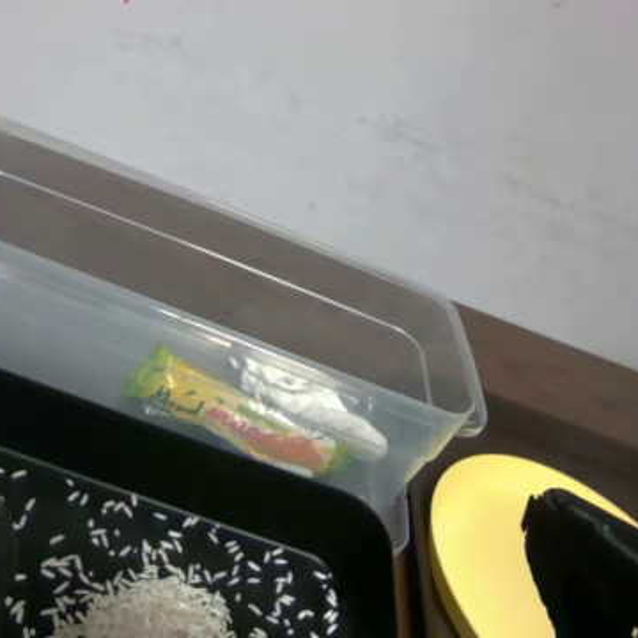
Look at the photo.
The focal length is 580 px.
<question>what in-plane offset gets the end effector aligned with the pale-yellow plate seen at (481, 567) in the wrist cam view
Round it.</question>
<answer>12 cm to the right, then 19 cm down.</answer>
<question>What is the depth gap between the gripper fingertips and the pale-yellow plate, along the approach direction only? Round it.</question>
<answer>16 cm.</answer>
